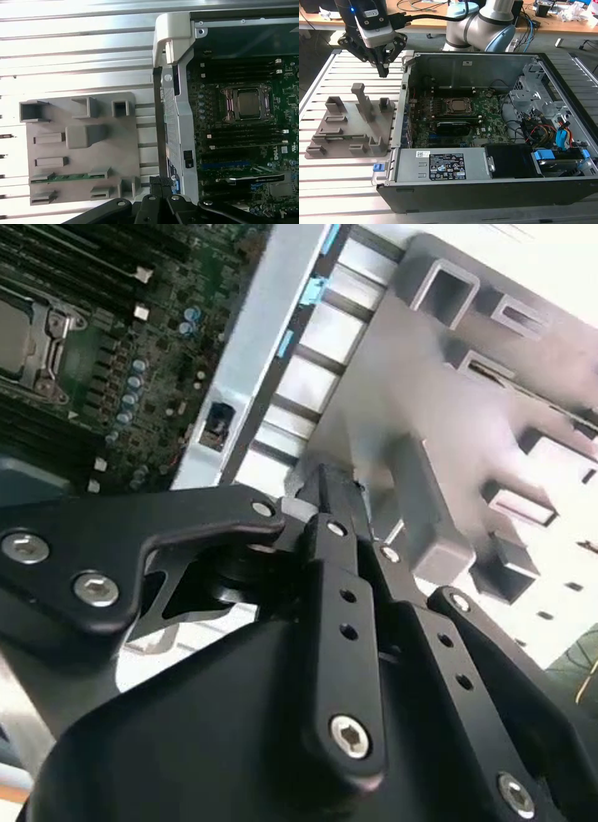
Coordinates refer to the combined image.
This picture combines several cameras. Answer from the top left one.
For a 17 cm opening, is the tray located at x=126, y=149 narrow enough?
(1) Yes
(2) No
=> 2
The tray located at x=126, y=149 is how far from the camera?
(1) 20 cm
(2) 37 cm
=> 2
